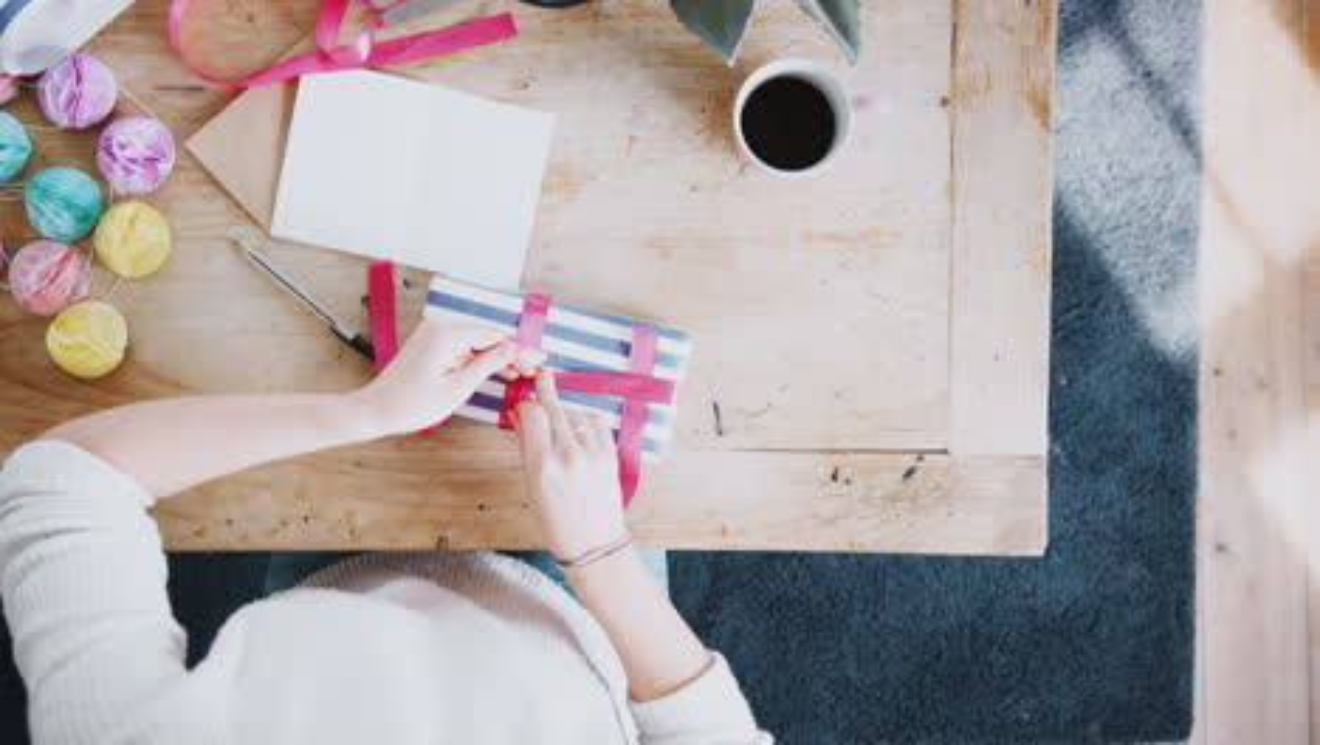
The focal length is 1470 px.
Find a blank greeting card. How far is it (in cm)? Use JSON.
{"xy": [413, 176], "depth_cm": 110.9}
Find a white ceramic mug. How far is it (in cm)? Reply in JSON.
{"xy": [816, 83], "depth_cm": 106.9}
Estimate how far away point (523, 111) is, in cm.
110.5
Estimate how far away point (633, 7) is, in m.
1.102
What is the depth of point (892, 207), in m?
1.107
